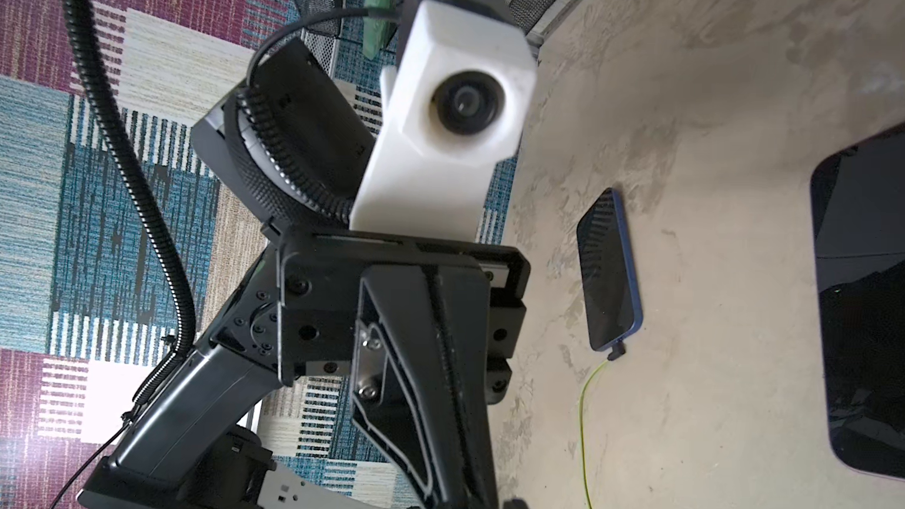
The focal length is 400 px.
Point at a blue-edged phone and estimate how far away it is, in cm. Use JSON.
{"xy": [613, 306], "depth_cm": 37.9}
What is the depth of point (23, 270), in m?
0.64
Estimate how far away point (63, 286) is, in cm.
65.3
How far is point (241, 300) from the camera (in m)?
0.24
